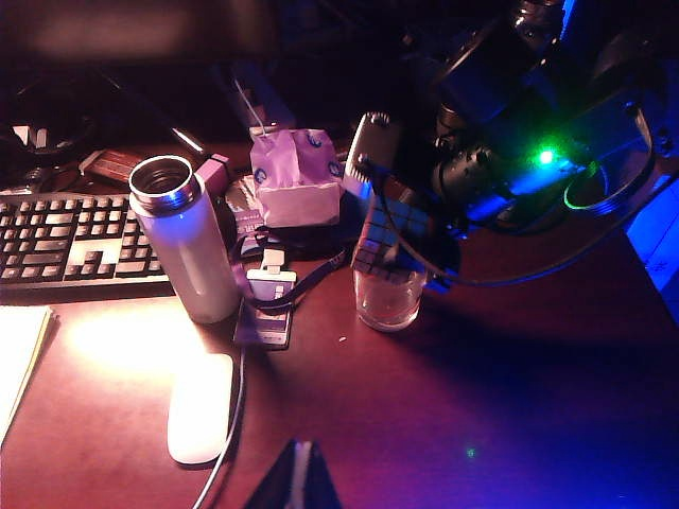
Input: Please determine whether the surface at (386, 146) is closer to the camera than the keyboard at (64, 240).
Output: Yep.
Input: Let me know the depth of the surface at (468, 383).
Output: Around 509 mm.
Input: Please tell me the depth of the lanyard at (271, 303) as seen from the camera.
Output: Around 567 mm.
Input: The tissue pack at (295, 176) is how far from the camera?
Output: Around 584 mm.
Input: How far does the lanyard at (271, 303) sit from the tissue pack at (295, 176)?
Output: Around 156 mm.
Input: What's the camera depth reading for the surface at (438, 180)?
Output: Around 397 mm.
